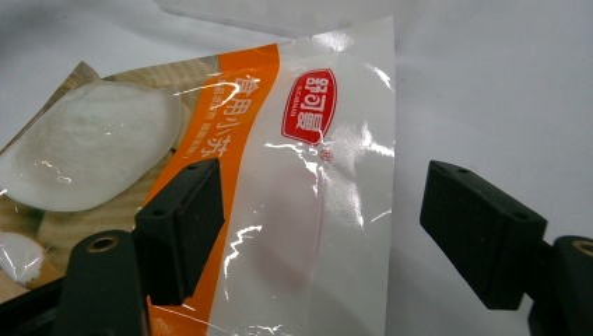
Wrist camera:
Operator: From the camera, how far is the spot at (112,66)?
Robot: 8.8 inches
Operator: Pick the farther one: the spot at (381,21) or the spot at (293,272).
Robot: the spot at (381,21)
Operator: What's the distance from my viewpoint to the food packet at (231,174)?
Robot: 4.8 inches
Operator: How far back from the lens is the spot at (346,104)?
Robot: 5.3 inches
Operator: Checking: how far is the spot at (421,132) from my camera right now?
Robot: 5.9 inches
Operator: Find the depth of the spot at (52,74).
Robot: 9.1 inches
Operator: How much distance separates the camera from the spot at (523,163)?
Robot: 5.2 inches
